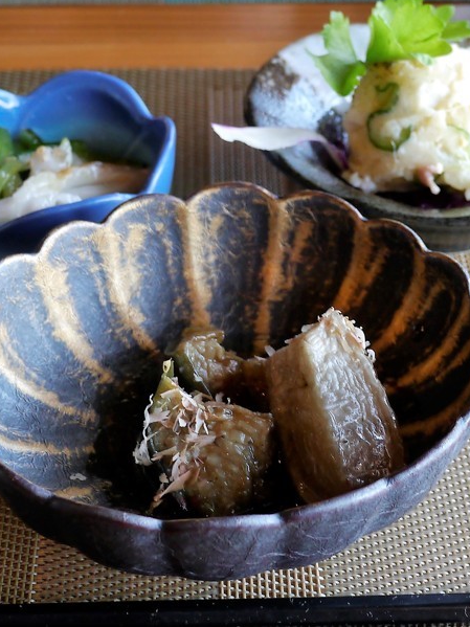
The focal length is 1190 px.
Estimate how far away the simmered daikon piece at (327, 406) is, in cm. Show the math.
Edges: (304, 326), (359, 489)
Real size ≈ 5.2 cm
Size in the image = √((359 − 304)² + (489 − 326)²) = 172 px
Distance = focal length × real size ÷ size in the image = 1190 × 5.2 ÷ 172 = 36.0 cm
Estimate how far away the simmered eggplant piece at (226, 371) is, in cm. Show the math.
Edges: (172, 353), (267, 385)
Real size ≈ 3.2 cm
Size in the image = √((267 − 172)² + (385 − 353)²) = 100 px
Distance = focal length × real size ÷ size in the image = 1190 × 3.2 ÷ 100 = 38.1 cm
